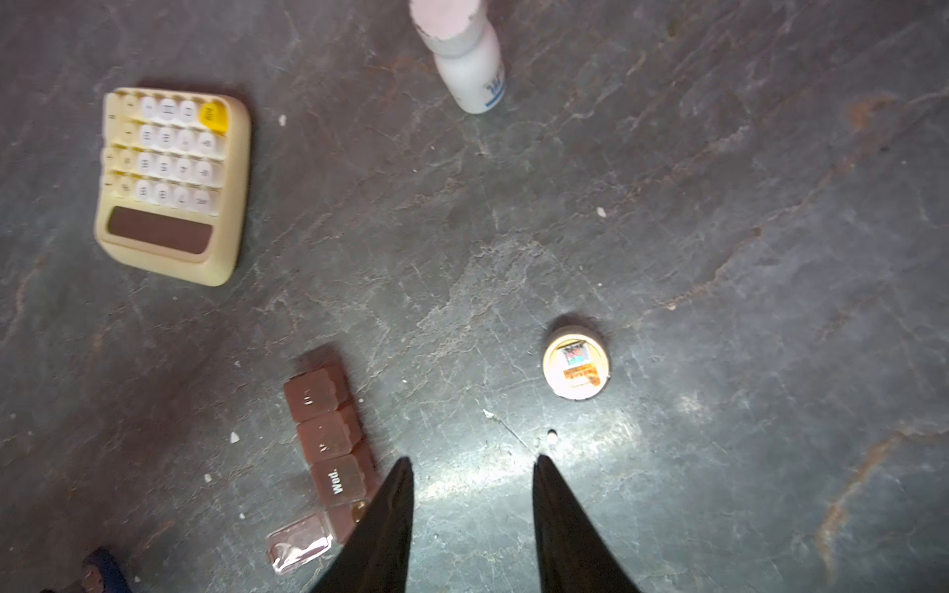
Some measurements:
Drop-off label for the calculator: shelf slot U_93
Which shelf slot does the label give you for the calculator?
U_93

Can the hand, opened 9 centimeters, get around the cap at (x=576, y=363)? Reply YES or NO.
YES

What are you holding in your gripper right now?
Nothing

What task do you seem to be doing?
Possibly picking up a tabletop object

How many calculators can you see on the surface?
One

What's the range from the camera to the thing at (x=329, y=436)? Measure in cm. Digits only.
22.7

